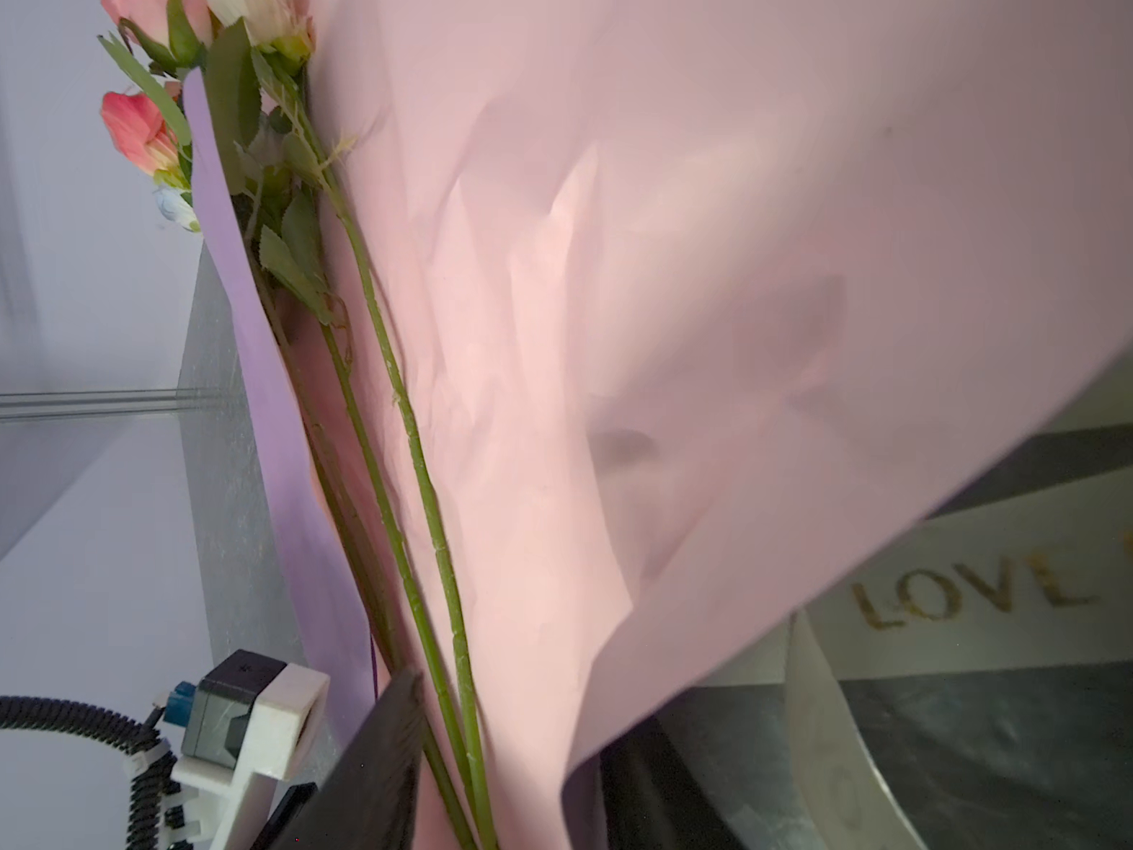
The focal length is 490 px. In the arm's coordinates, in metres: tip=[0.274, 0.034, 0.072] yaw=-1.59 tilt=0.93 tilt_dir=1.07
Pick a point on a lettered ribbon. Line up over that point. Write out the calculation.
Lettered ribbon: at (968, 591)
Spot straight below the gripper: (668, 601)
Gap right in the image ≈ 0.059 m
Gap up in the image ≈ 0.021 m
Image right, in the arm's axes = (cos(yaw), sin(yaw)) = (cos(-1.59), sin(-1.59)) = (-0.019, -1.000)
Image up, in the arm's axes = (-sin(yaw), cos(yaw)) = (1.000, -0.019)
Move = gap right · image right + gap up · image up = 0.059 · (-0.019, -1.000) + 0.021 · (1.000, -0.019) = (0.020, -0.059) m
New position = tip + move = (0.274, 0.034) + (0.020, -0.059) = (0.294, -0.025) m
Distance to move = √(0.020² + (-0.059)²) = 0.062 m
Already lined up (within 0.02 m)? 0.062 ≥ 0.02, so no
